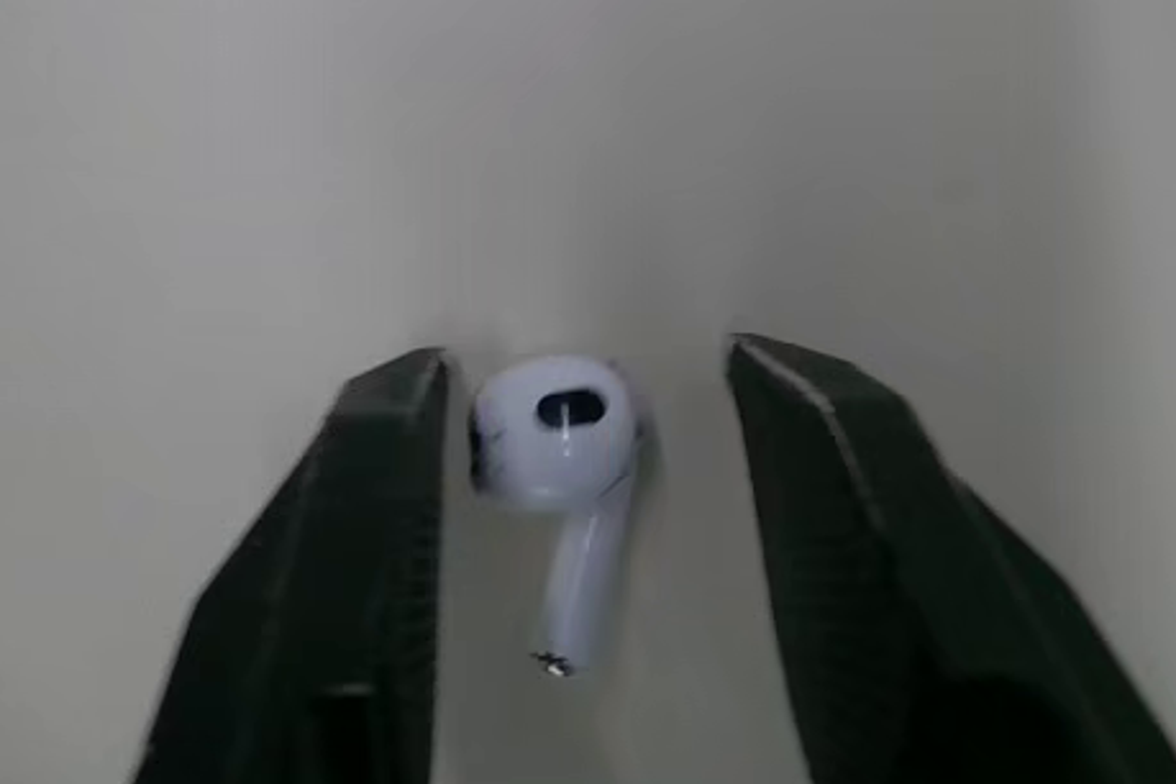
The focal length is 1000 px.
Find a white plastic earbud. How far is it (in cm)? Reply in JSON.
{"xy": [554, 426], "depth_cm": 10.3}
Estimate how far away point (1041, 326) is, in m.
0.107
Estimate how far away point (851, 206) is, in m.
0.106
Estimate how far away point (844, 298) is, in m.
0.107
